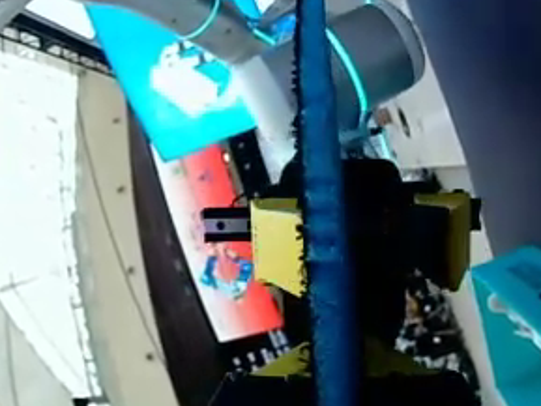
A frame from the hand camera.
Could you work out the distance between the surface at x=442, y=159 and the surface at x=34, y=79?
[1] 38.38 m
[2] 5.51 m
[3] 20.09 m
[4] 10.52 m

2

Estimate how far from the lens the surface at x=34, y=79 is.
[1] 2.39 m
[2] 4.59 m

2

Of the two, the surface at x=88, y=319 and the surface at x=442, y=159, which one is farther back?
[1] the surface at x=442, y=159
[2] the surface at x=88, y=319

2

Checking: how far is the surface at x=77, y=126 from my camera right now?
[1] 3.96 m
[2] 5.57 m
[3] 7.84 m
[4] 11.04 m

2

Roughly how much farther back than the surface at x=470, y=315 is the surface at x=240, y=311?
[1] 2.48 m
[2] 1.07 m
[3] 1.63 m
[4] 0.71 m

1

